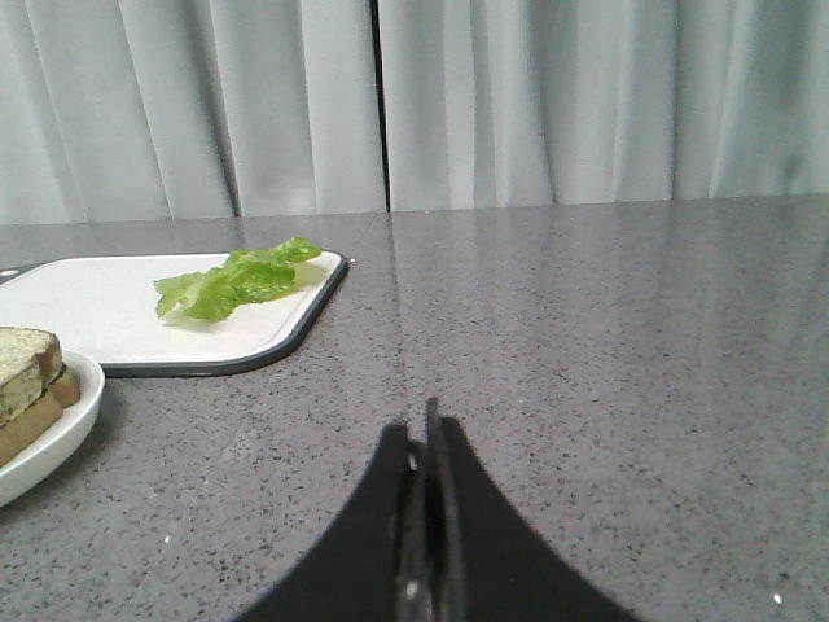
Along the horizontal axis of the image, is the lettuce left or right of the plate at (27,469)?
right
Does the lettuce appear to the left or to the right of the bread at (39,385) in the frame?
right
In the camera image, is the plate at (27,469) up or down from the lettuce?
down
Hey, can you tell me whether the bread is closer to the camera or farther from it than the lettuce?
closer
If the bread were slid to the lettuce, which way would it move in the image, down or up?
up
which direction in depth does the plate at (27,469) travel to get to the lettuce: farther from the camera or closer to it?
farther
